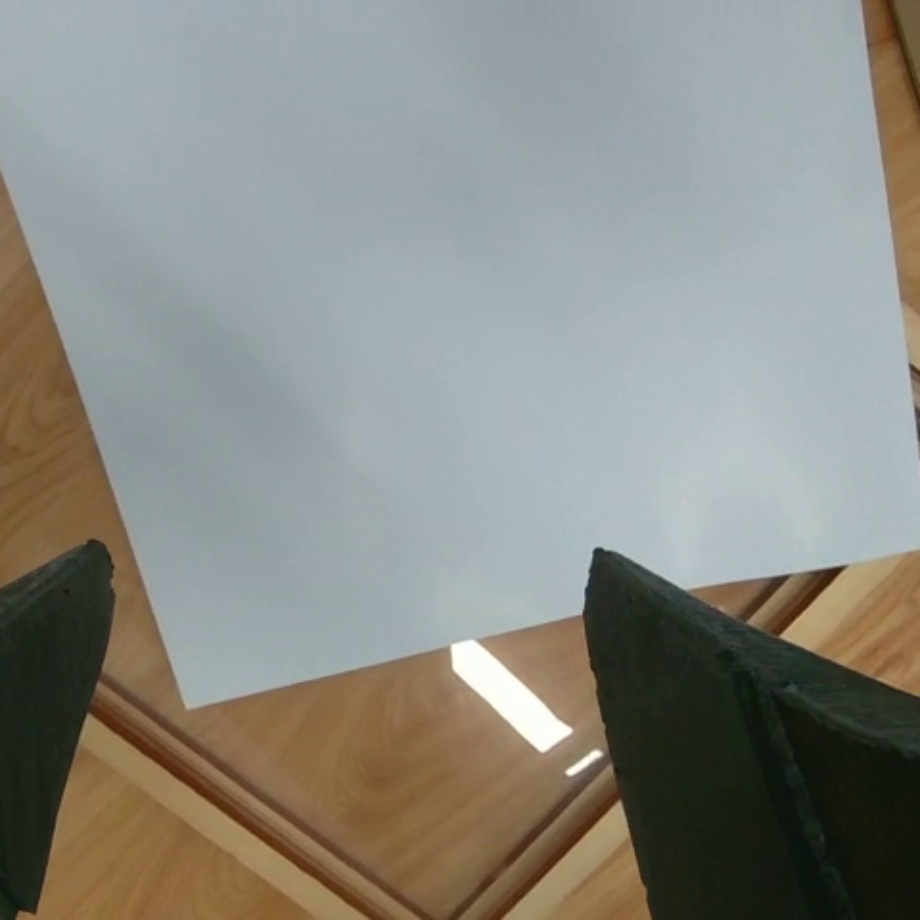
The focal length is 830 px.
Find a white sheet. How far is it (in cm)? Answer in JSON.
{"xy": [459, 244], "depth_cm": 31.7}
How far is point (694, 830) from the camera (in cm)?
10.2
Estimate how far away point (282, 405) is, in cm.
33.2
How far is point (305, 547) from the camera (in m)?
0.342
